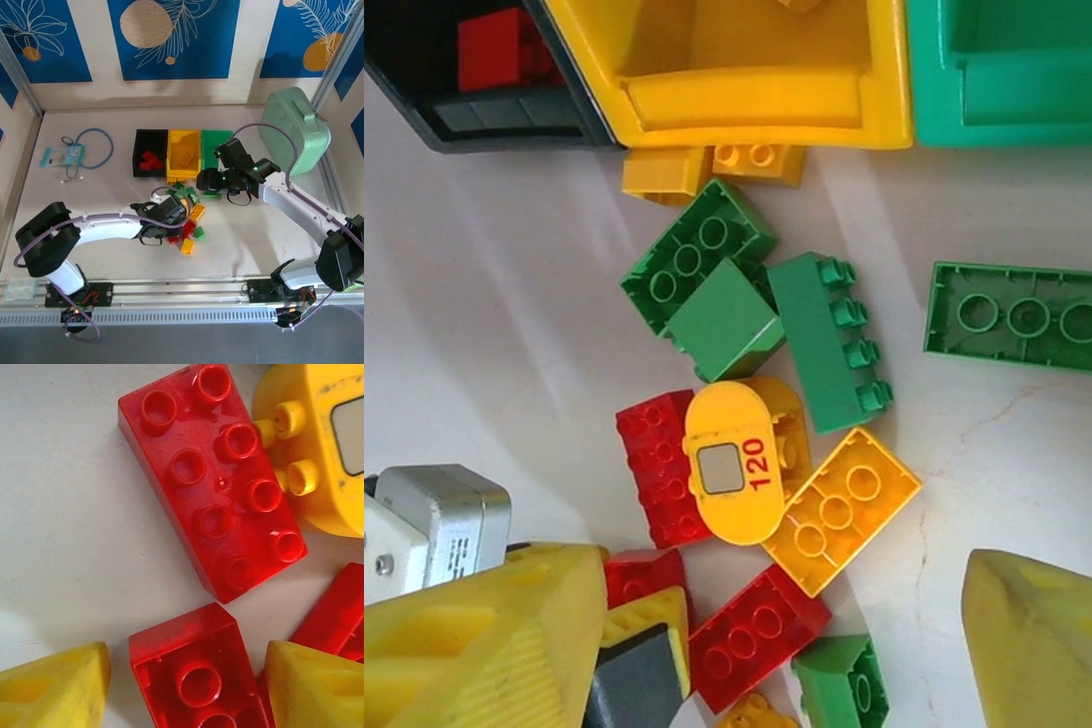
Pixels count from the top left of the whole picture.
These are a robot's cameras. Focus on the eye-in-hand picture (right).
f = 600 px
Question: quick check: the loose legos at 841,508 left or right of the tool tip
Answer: Right

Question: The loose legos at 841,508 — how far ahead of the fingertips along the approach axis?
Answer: 4.2 inches

